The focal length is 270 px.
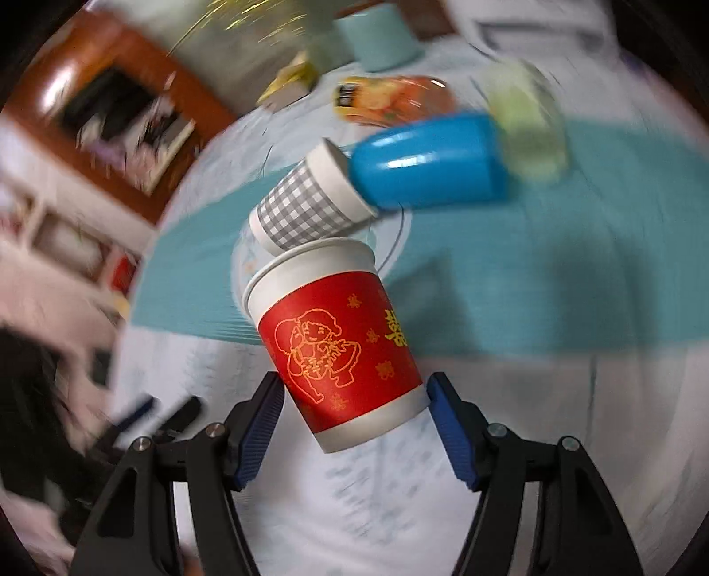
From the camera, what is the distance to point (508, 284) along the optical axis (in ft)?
0.48

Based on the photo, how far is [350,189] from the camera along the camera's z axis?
161 millimetres

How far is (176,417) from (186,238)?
357mm

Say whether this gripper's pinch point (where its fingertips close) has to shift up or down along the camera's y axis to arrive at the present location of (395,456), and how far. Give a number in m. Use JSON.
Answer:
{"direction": "down", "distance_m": 0.052}

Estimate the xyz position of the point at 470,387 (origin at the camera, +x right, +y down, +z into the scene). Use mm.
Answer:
(64, 46, 137)

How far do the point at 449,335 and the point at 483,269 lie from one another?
0.05 m

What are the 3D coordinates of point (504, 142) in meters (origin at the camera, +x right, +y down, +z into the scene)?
(0.097, -0.105, 0.133)

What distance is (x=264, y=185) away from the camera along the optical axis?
319 millimetres

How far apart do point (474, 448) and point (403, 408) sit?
33mm

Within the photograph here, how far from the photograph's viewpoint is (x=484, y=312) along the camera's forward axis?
0.485 ft

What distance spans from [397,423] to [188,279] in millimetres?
355

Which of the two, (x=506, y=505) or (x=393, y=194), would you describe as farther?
(x=393, y=194)

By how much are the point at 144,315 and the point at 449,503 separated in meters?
0.53

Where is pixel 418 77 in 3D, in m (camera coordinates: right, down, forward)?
(0.055, -0.198, 0.170)

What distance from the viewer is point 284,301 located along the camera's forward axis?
9.9 centimetres

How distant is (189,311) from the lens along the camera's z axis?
299 millimetres

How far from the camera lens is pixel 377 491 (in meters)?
0.14

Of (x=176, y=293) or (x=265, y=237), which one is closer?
(x=265, y=237)

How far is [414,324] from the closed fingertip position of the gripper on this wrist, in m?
0.06

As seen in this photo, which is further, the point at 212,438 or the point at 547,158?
the point at 547,158

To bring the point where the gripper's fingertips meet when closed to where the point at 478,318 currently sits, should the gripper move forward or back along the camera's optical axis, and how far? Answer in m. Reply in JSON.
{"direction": "forward", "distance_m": 0.019}

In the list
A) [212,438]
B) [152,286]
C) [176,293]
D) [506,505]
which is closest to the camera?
[506,505]

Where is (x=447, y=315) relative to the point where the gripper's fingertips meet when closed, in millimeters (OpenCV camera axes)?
(55, -30, 29)

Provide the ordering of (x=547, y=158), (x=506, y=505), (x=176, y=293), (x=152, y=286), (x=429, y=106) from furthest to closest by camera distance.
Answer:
(x=152, y=286)
(x=176, y=293)
(x=429, y=106)
(x=547, y=158)
(x=506, y=505)

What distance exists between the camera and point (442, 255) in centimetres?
17.3

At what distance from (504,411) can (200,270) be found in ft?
1.19

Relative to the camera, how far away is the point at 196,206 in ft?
1.41
